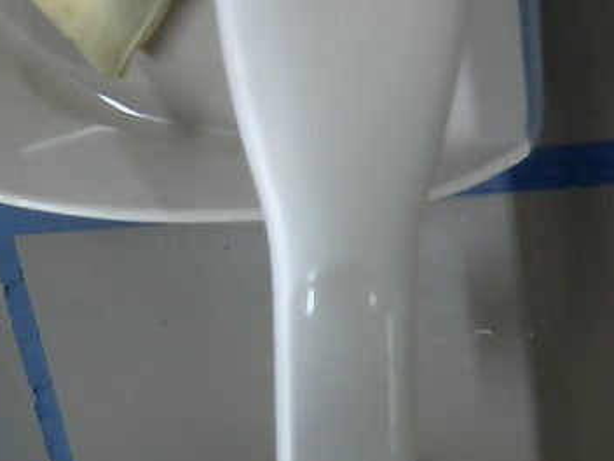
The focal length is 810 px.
Q1. Could you tell me how far apart the spot at (574,116) and the spot at (283,304) really are? I need it in inches. Reply in plain English.
A1. The distance separating the spot at (574,116) and the spot at (283,304) is roughly 4 inches.

Q2. How much is the distance from the spot at (532,236) to the spot at (18,393)? I need it in inches. Reply in plain English.
A2. distance from the spot at (532,236) to the spot at (18,393) is roughly 7 inches

Q3. Where along the depth axis is the spot at (283,304), counting from the camera? I need it in inches. Reply in plain English.
A3. The distance between the lens and the spot at (283,304) is 4 inches.

Q4. What's the 3D distance the spot at (239,217) to the spot at (447,203)? I need it in inches. Reply in plain English.
A4. From the spot at (239,217) to the spot at (447,203) it is 2 inches.

Q5. Is the separation between the spot at (532,236) and the camera under 5 inches? (Y/N)
A5. N

Q6. depth from camera for the spot at (574,116)
I need it in inches. Reply in plain English.
A6. Looking through the camera, the spot at (574,116) is about 7 inches away.

Q7. Depth of the spot at (239,217) from the viewer? I need it in inches. Reply in plain English.
A7. Relative to the camera, the spot at (239,217) sits at a depth of 7 inches.

